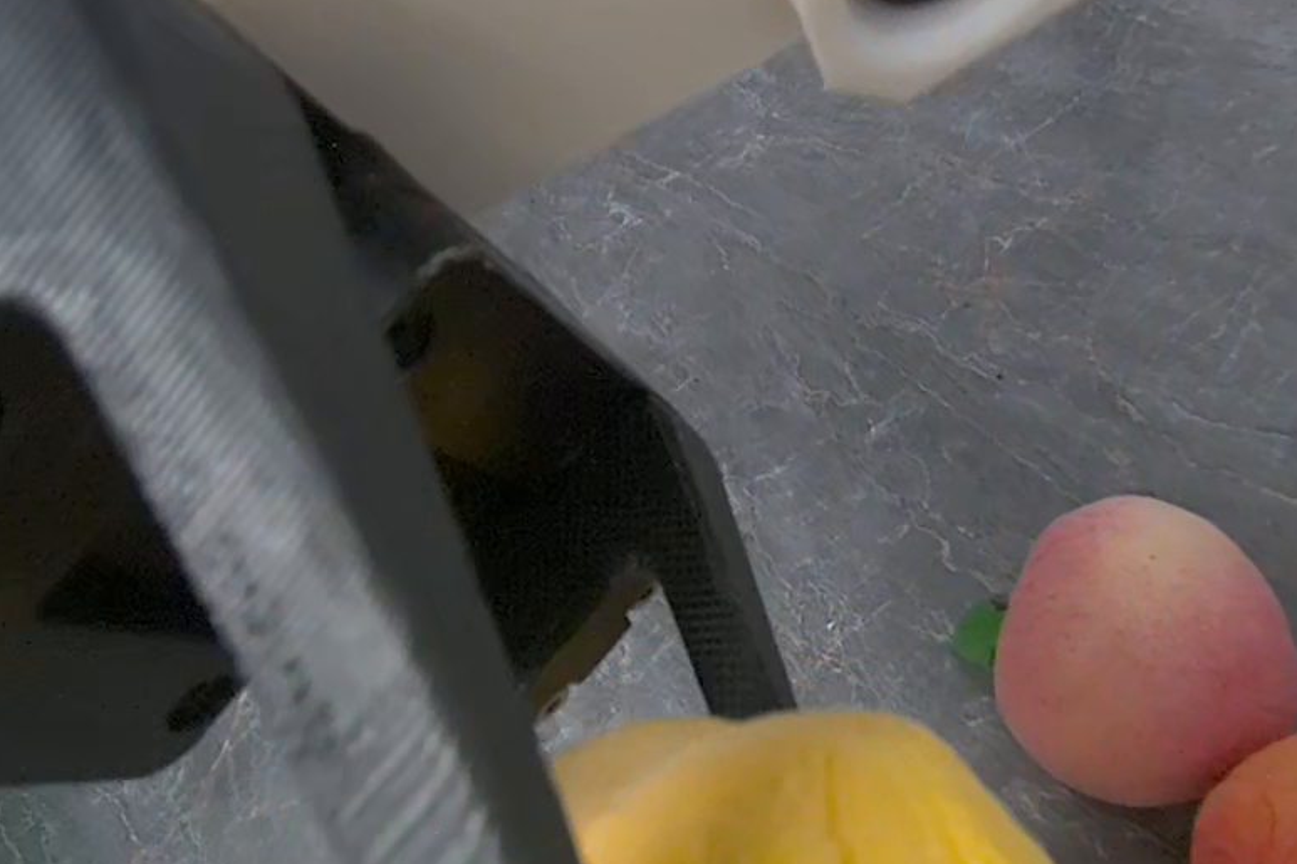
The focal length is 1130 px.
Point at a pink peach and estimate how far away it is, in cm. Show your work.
Pixel: (1150, 660)
Edges: (1017, 737), (1254, 568)
Span in pixels = √((1254 − 1017)² + (737 − 568)²) = 291 px
Real span ≈ 6.9 cm
Distance from the camera = focal length × real span / span in pixels = 1130 × 6.9 / 291 = 26.8 cm
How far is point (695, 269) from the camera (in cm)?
48.9
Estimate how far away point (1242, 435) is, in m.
0.371
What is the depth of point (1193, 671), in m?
0.260
